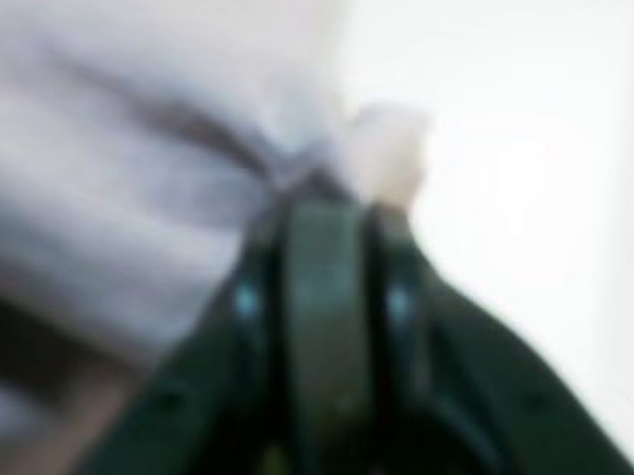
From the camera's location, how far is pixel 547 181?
0.809 feet

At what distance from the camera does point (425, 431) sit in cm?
9.1

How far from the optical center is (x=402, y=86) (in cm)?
24.4

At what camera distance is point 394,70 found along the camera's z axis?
9.63 inches

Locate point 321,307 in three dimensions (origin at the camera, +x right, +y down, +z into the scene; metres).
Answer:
(0.001, 0.008, 0.093)

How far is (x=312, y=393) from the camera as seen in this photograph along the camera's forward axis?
91 millimetres

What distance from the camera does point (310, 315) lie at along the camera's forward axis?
9.3 centimetres

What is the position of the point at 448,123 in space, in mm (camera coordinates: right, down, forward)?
(37, -31, 244)

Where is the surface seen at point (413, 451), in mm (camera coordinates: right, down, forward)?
(11, 24, 93)

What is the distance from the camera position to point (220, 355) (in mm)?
93

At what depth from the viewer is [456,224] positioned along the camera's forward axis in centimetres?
23.5

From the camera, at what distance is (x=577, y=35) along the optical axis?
0.863ft
